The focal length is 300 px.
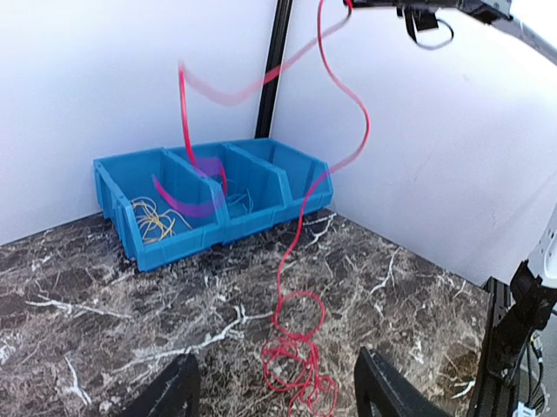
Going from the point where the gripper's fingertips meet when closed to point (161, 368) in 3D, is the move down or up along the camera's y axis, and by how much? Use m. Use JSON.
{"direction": "down", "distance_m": 0.127}

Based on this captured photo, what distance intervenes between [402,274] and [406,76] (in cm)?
42.7

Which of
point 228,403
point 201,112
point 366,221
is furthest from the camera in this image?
point 366,221

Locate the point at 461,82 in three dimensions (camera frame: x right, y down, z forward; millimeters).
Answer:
(398, -266, 498)

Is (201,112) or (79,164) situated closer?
(79,164)

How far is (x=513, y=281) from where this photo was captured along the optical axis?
13.96 inches

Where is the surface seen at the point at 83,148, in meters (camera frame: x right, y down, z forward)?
(-0.358, -0.116, 0.483)

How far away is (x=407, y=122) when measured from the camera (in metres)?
0.603

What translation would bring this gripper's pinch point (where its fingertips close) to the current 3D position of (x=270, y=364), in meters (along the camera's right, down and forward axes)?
(-0.004, 0.132, 0.234)

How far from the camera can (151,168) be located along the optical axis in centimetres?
57.3

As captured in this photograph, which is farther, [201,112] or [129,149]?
[201,112]

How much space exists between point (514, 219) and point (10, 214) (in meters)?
1.011

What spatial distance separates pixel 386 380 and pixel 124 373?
31.4 cm

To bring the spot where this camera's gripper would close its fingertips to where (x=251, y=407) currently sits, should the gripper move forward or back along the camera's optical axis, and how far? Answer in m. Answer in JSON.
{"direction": "forward", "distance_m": 0.179}

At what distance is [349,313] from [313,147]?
485mm

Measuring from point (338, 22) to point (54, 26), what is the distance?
0.621 metres

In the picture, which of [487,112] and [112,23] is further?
[487,112]

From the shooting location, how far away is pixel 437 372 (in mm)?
329

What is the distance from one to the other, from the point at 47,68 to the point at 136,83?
7.31 inches

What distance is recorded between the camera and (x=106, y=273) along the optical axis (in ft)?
1.324

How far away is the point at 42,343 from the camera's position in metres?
0.267

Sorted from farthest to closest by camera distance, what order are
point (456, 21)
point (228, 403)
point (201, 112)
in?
point (201, 112)
point (456, 21)
point (228, 403)

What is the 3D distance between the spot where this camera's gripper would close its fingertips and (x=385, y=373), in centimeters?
3.7

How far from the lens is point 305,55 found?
71.8 centimetres

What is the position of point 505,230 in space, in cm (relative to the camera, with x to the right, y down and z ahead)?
(51.4, 4.6, 51.7)

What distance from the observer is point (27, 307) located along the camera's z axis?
0.996ft

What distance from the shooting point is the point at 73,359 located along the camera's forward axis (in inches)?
10.49
